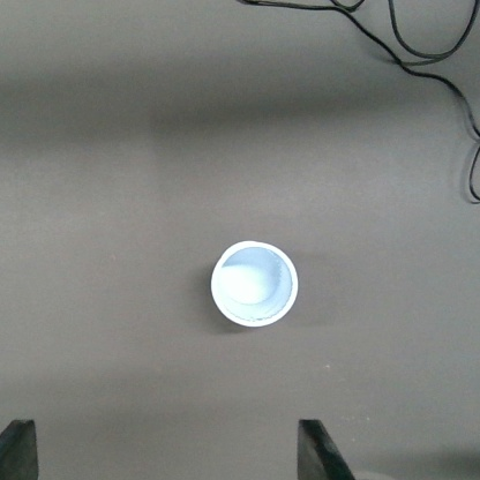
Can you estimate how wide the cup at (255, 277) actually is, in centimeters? I'd put it at 10.2 centimeters.
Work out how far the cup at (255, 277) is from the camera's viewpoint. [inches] Maybe 22.4 inches.
